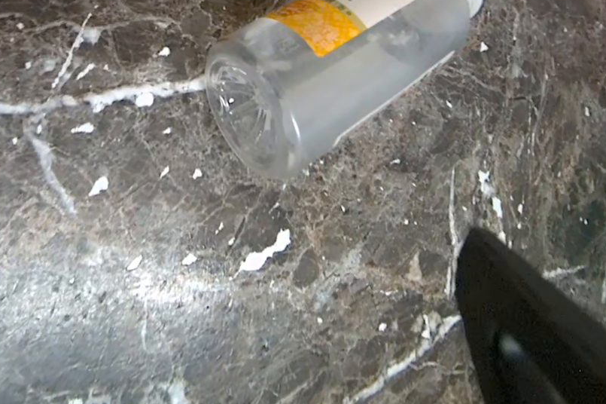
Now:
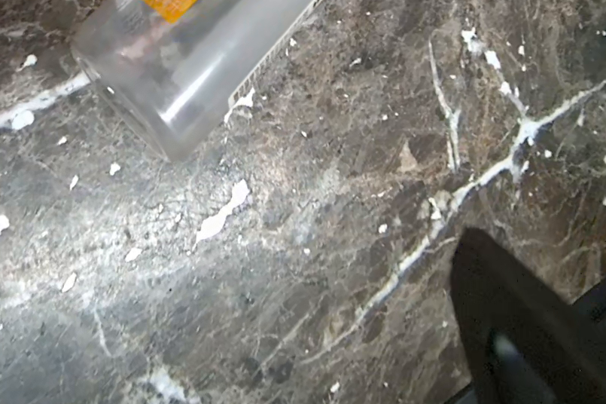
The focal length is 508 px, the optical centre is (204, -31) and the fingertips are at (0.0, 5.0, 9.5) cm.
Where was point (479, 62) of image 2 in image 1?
[486, 205]
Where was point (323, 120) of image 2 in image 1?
[360, 203]
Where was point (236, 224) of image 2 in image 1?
[272, 268]
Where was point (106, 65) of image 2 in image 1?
[253, 74]
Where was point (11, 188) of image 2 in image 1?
[118, 156]
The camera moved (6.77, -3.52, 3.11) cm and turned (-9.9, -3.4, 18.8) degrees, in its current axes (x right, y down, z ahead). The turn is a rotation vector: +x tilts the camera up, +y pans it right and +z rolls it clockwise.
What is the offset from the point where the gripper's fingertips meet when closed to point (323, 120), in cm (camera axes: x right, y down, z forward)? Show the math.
Match in image 1: (360, 203)
Lens distortion: small
Corrected for the turn = (360, 203) rotated by (9.9, 3.4, -18.8) degrees = (436, 45)
Parallax in x = 436 - 323 = 113 px
Pixels from centre = 436 - 204 = 232 px
Depth = (focal length * move right - pixels from centre * move ahead) / parallax = (508 * 6.77 - 232 * 3.11) / 113 = (3439.16 - 721.52) / 113 = 2717.64 / 113 = 24.0 cm
Right of the camera: about 5.7 cm
Down from the camera: about 6.7 cm
From the fingertips = (right, down, depth) - fingertips = (5.7, 6.7, 24.0) - (0.0, 5.0, 9.5) = (5.7, 1.7, 14.5) cm
Would the fingertips close on that exact spot? no
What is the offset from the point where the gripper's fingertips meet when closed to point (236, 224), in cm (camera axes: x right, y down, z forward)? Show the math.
Match in image 1: (272, 268)
Lens distortion: small
Corrected for the turn = (272, 268) rotated by (9.9, 3.4, -18.8) degrees = (370, 125)
Parallax in x = 370 - 236 = 134 px
Pixels from centre = 370 - 204 = 166 px
Depth = (focal length * move right - pixels from centre * move ahead) / parallax = (508 * 6.77 - 166 * 3.11) / 134 = (3439.16 - 516.26) / 134 = 2922.9 / 134 = 21.8 cm
Right of the camera: about 1.3 cm
Down from the camera: about 10.2 cm
From the fingertips = (right, down, depth) - fingertips = (1.3, 10.2, 21.8) - (0.0, 5.0, 9.5) = (1.3, 5.2, 12.3) cm
Would the fingertips close on that exact spot? no
